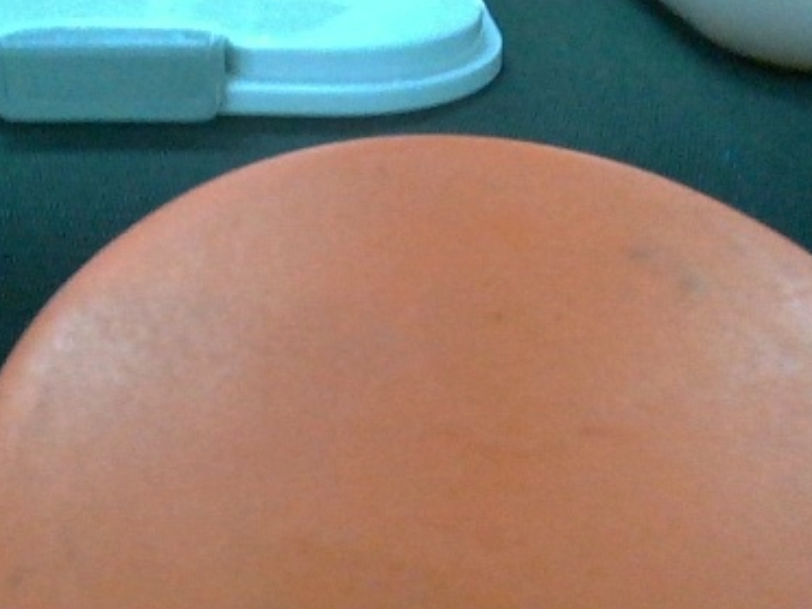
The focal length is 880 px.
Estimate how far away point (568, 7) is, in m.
0.353
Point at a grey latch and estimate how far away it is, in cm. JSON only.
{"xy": [60, 75], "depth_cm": 24.7}
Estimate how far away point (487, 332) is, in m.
0.066
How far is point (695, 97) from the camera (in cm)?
26.9
